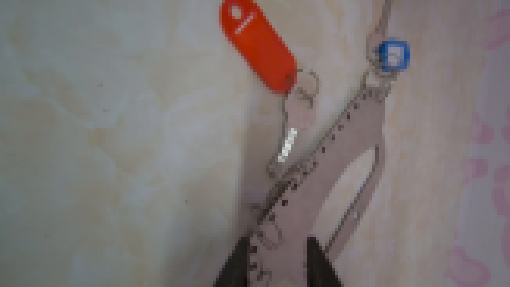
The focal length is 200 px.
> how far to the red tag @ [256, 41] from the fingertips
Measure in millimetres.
~94 mm.
